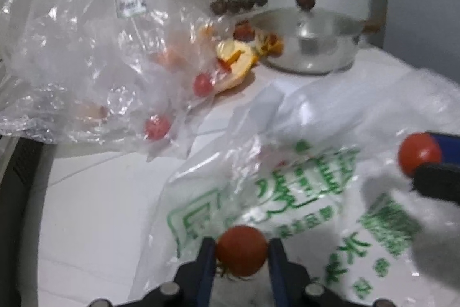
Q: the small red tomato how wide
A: roughly 2.6 cm
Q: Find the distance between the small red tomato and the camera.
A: Looks like 11.2 cm.
